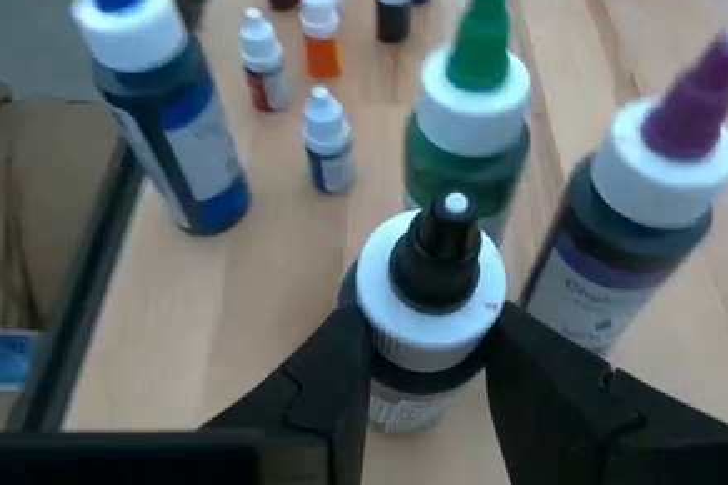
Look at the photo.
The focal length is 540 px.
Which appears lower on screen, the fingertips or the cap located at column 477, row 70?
The fingertips.
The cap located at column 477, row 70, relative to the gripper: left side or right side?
Right.
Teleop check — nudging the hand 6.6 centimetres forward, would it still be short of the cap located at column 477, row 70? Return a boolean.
False
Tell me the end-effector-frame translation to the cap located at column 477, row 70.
Right by 1.3 centimetres, then up by 4.6 centimetres, then forward by 3.5 centimetres.
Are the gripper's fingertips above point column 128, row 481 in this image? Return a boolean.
True.
